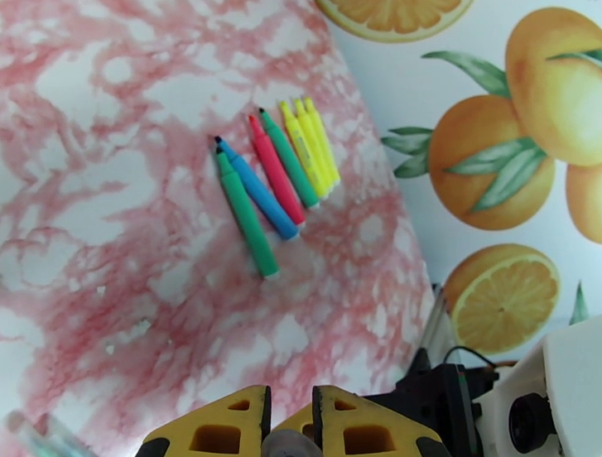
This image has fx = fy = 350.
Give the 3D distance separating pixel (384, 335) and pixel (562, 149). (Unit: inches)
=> Approx. 19 inches.
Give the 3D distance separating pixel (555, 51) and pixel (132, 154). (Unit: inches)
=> Approx. 27 inches.
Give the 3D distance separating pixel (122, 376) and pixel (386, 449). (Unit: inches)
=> Approx. 7 inches.
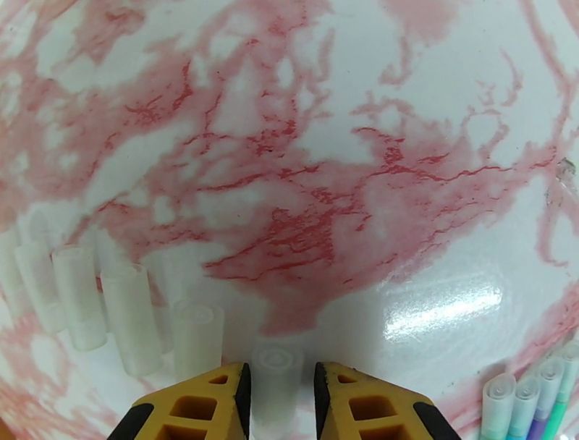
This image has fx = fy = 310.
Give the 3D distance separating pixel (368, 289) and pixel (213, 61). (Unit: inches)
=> Approx. 3 inches.
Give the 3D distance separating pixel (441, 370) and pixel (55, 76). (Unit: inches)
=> Approx. 7 inches.
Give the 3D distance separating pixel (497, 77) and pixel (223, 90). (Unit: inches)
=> Approx. 3 inches.
